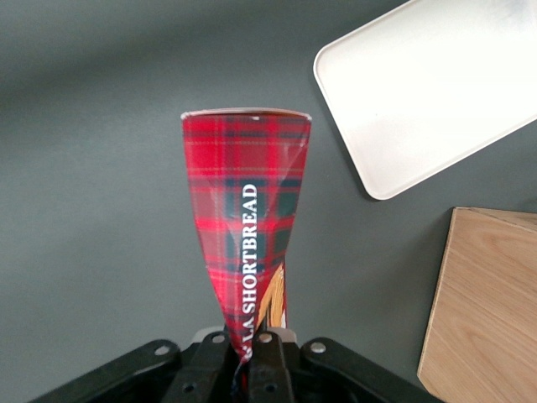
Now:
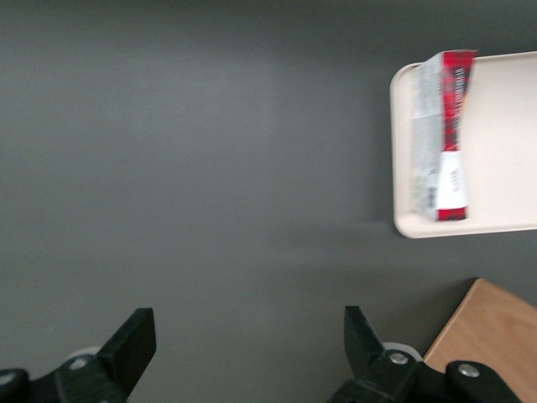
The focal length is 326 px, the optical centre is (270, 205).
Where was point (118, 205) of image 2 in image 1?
[114, 286]
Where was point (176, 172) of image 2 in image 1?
[153, 234]
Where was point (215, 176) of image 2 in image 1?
[190, 222]
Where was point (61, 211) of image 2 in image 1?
[63, 315]
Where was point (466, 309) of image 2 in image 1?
[454, 238]
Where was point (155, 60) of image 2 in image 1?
[83, 141]
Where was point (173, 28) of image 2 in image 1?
[85, 104]
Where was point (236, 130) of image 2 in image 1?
hidden
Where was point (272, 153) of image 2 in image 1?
hidden
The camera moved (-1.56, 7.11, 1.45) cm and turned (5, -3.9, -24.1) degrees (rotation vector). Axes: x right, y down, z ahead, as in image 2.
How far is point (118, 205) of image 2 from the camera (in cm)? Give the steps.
Same point in image 1: (114, 286)
Lens distortion: small
Without the rotation = (114, 286) rotated by (-5, 3.9, 24.1) degrees = (113, 247)
Parallax in y = 247 − 205 = 42 px
Pixels from centre = 247 − 205 = 42 px
Depth = (focal length × move down − pixels from centre × move ahead) / parallax = (326 × 7.11 − 42 × 1.45) / 42 = (2317.86 − 60.9) / 42 = 2256.96 / 42 = 53.7 cm
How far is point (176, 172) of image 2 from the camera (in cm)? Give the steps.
Same point in image 1: (153, 234)
Lens distortion: small
Without the rotation = (153, 234) rotated by (-5, 3.9, 24.1) degrees = (169, 216)
Parallax in y = 216 − 172 = 44 px
Pixels from centre = 216 − 205 = 11 px
Depth = (focal length × move down − pixels from centre × move ahead) / parallax = (326 × 7.11 − 11 × 1.45) / 44 = (2317.86 − 15.95) / 44 = 2301.91 / 44 = 52.3 cm
